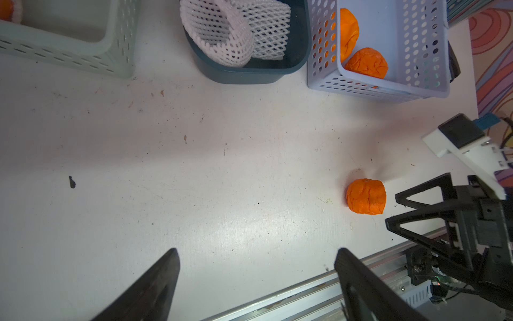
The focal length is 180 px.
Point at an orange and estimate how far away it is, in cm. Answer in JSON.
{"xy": [366, 195], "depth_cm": 29.7}
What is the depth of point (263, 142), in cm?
28.3
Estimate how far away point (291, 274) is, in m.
0.292
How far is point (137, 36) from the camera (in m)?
0.231
